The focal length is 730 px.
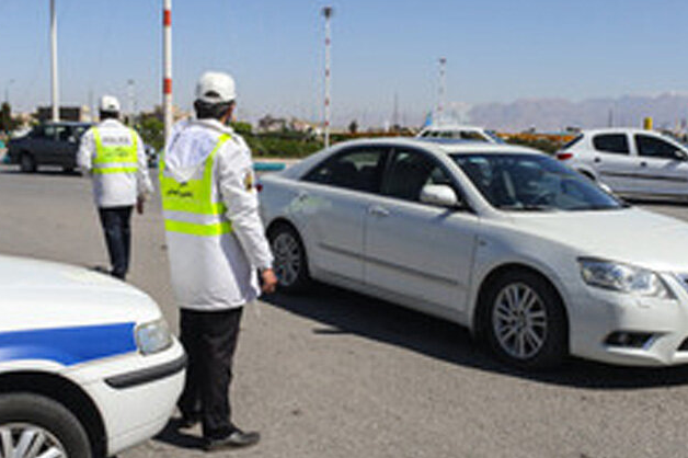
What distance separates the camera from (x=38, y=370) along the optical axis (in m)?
2.57

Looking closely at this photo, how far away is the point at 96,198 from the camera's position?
6.54 meters

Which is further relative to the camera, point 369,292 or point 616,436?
point 369,292

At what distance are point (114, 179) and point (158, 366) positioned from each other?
3884 mm

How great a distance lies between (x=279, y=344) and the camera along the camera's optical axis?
520cm

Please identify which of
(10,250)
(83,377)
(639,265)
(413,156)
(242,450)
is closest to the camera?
(83,377)

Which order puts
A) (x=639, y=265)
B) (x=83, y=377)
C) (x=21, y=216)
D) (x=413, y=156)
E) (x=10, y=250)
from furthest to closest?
(x=21, y=216) > (x=10, y=250) > (x=413, y=156) > (x=639, y=265) > (x=83, y=377)

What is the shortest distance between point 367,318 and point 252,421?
2185 mm

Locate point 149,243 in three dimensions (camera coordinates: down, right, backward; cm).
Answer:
(19, -246, -928)

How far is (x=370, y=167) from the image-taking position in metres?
6.02

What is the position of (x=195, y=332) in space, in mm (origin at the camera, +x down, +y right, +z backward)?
(498, -716, -3544)

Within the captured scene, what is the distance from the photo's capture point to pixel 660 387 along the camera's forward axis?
449cm

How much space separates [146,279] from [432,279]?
126 inches

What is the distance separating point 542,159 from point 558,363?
6.59 feet

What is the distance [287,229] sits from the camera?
653cm

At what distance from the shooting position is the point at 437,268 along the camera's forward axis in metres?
5.15

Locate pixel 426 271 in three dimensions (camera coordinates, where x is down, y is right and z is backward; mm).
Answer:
(300, 589, -5225)

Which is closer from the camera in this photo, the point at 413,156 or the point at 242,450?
the point at 242,450

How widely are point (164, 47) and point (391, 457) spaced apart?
631 inches

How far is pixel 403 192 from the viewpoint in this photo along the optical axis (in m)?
5.68

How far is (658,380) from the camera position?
4.61 meters

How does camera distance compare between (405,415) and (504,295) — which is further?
(504,295)

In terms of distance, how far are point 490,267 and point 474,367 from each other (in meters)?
0.65
